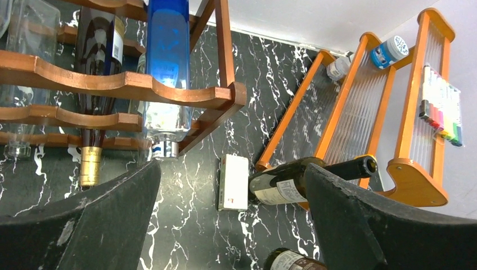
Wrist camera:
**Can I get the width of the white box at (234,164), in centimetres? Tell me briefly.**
The white box at (234,164) measures 5.9 cm across.

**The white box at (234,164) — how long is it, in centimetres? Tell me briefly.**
The actual length of the white box at (234,164) is close to 11.1 cm.

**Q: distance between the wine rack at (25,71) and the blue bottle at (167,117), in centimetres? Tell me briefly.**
distance from the wine rack at (25,71) to the blue bottle at (167,117) is roughly 14.7 cm

